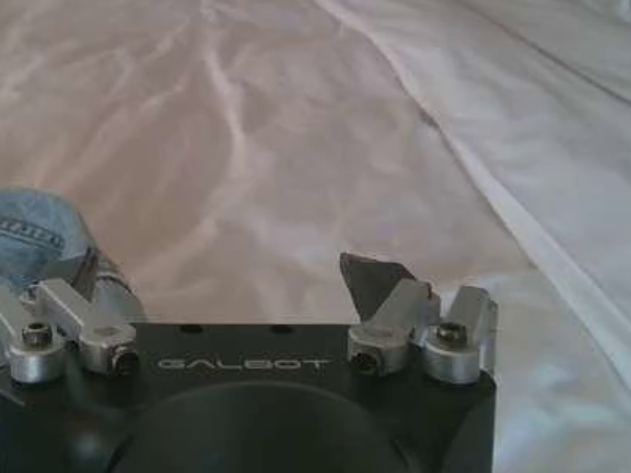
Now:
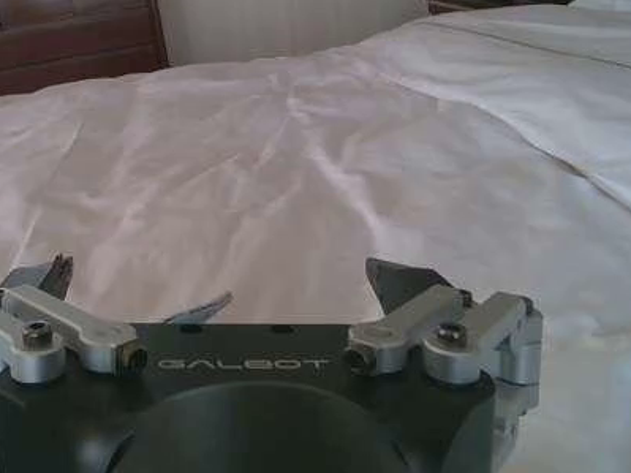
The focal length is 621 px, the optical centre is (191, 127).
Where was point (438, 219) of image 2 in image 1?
[296, 144]
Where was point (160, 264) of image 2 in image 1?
[25, 141]
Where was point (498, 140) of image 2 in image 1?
[377, 77]
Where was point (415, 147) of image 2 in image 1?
[301, 69]
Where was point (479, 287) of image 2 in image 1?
[308, 214]
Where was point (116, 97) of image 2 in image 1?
out of view
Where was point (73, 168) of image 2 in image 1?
out of view
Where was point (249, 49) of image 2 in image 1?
out of view
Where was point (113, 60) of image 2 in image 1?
out of view
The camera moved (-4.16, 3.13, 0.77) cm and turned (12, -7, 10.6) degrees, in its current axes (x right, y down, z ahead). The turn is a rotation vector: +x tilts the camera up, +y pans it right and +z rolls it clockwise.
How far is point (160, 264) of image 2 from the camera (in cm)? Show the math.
Same point in image 1: (25, 141)
Lens distortion: small
Without the rotation = (25, 141) rotated by (-12, 7, -10.6) degrees = (118, 295)
Parallax in x = 118 − 160 = -42 px
Pixels from centre = 118 − 191 = -73 px
Depth = (focal length × move right − pixels from centre × move ahead) ÷ parallax = (621 × (-4.16) − (-73) × 0.77) ÷ (-42) = (-2583.36 − (-56.21)) ÷ (-42) = -2527.15 ÷ (-42) = 60.2 cm
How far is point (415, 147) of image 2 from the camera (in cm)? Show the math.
Same point in image 1: (301, 69)
Lens distortion: small
Without the rotation = (301, 69) rotated by (-12, 7, -10.6) degrees = (380, 172)
Parallax in x = 380 − 415 = -35 px
Pixels from centre = 380 − 191 = 189 px
Depth = (focal length × move right − pixels from centre × move ahead) ÷ parallax = (621 × (-4.16) − 189 × 0.77) ÷ (-35) = (-2583.36 − 145.53) ÷ (-35) = -2728.89 ÷ (-35) = 78.0 cm
